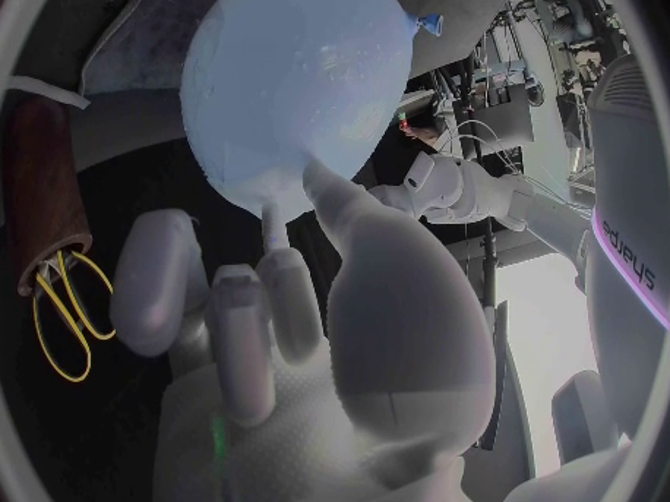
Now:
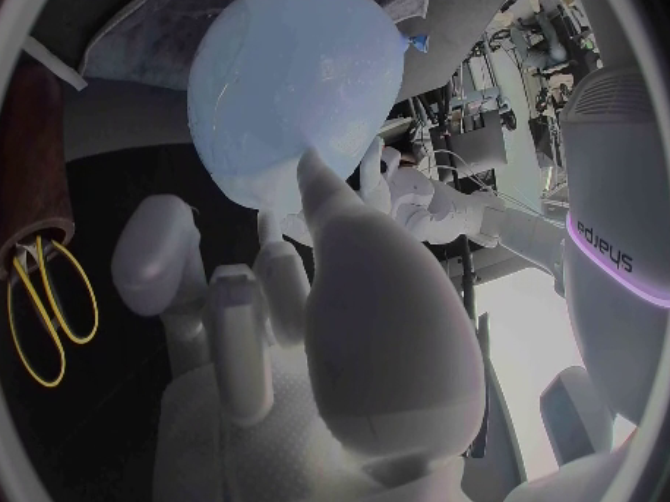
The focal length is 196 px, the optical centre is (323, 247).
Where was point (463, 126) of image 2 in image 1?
[487, 100]
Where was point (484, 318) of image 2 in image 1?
[504, 306]
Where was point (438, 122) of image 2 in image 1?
[460, 96]
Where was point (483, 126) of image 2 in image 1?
[509, 100]
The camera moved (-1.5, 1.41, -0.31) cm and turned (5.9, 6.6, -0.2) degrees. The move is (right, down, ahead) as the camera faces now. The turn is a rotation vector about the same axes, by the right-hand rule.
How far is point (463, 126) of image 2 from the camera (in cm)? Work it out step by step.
In image 1: (487, 100)
Lens distortion: too large to triangulate
Estimated depth ≈ 109.7 cm
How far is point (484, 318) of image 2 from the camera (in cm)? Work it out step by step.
In image 1: (504, 306)
Lens distortion: too large to triangulate
Estimated depth ≈ 49.6 cm
